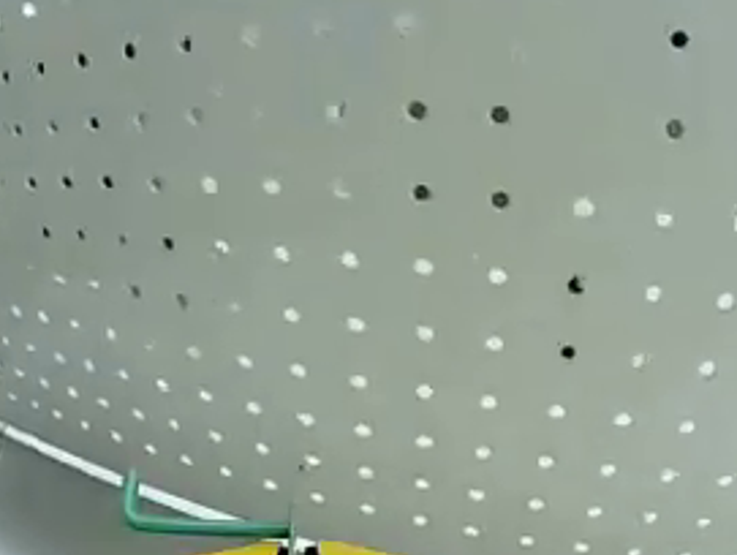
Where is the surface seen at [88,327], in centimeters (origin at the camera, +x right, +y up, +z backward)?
(-14.0, -2.6, -26.5)

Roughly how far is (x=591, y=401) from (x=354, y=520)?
135 millimetres

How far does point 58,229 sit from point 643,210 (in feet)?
0.787

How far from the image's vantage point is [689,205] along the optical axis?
15.1cm

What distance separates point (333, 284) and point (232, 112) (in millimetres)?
69

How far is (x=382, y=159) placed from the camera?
17.6cm

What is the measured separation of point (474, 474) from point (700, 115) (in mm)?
161

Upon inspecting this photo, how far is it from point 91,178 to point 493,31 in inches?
6.63

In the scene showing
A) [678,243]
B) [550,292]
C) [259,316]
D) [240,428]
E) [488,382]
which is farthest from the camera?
[240,428]

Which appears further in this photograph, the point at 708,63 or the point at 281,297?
the point at 281,297

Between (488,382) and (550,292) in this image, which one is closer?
(550,292)

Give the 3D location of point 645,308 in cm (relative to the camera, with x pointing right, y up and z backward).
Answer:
(9.0, -1.0, -17.0)

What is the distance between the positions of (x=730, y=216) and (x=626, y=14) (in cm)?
6.6

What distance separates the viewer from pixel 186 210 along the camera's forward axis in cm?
21.0

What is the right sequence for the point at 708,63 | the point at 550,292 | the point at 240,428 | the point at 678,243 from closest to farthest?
the point at 708,63
the point at 678,243
the point at 550,292
the point at 240,428

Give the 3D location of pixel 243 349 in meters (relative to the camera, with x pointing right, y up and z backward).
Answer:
(-0.052, -0.030, -0.234)

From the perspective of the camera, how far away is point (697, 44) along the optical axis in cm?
12.9

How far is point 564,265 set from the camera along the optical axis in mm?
173

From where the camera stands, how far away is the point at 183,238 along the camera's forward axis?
0.709ft

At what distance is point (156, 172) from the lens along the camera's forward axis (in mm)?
206

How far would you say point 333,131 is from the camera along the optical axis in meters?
0.177

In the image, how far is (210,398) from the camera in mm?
258

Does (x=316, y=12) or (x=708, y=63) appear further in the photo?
(x=316, y=12)
